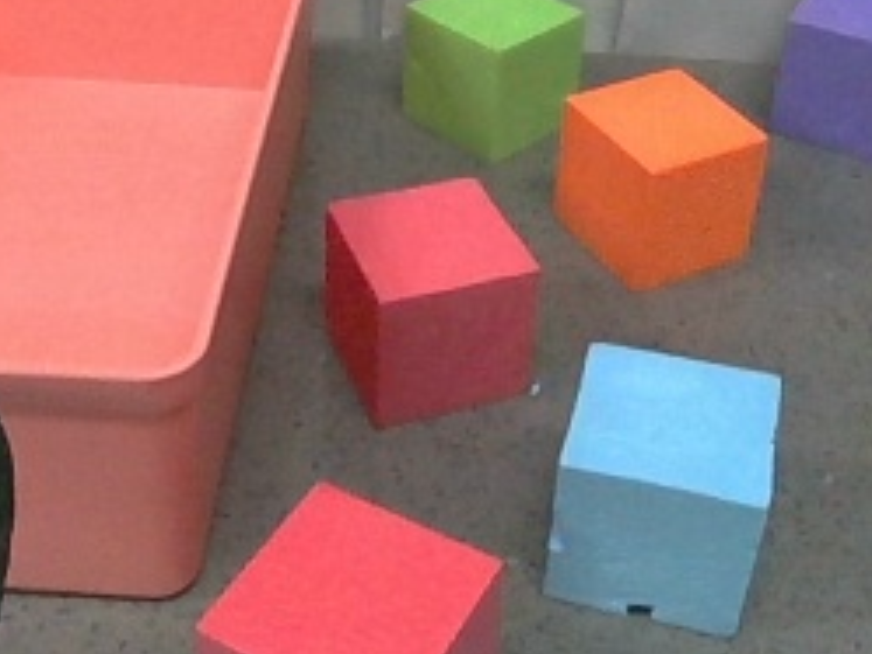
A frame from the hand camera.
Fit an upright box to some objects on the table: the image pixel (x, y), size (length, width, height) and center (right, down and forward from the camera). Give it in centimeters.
light blue cube: [663, 494]; [6.2, 5.5, 6.2]; [7.0, 5.3, 44.5] cm

